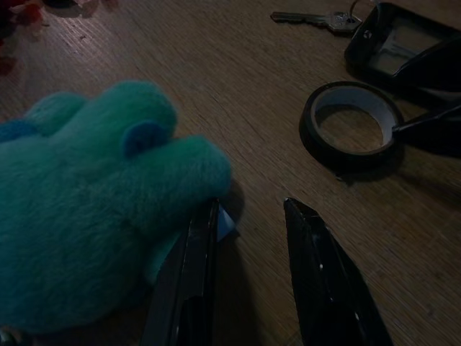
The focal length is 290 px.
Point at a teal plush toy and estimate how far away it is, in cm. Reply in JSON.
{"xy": [94, 195], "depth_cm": 8.6}
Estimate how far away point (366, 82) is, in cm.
16.4
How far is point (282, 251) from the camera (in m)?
0.121
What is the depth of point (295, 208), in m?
0.104
